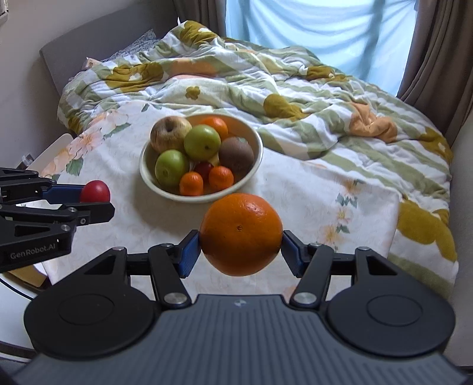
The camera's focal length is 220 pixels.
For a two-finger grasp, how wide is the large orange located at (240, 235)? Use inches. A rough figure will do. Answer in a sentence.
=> It's about 2 inches across.
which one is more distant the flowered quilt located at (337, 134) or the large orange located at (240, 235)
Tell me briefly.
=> The flowered quilt, I'd say.
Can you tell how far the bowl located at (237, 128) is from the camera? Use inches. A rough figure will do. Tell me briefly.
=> Somewhere near 15 inches.
